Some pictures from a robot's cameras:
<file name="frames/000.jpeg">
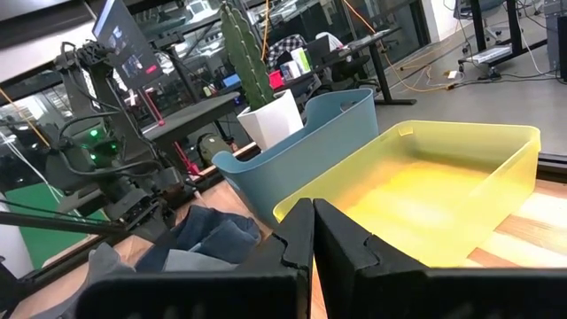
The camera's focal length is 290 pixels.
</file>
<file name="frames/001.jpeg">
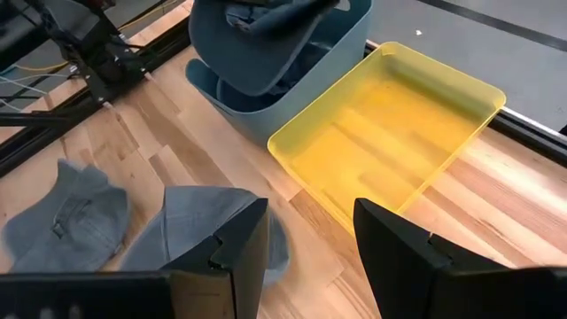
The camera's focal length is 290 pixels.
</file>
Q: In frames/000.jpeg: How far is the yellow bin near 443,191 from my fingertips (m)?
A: 0.319m
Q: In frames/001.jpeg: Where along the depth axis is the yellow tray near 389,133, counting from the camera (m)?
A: 0.430m
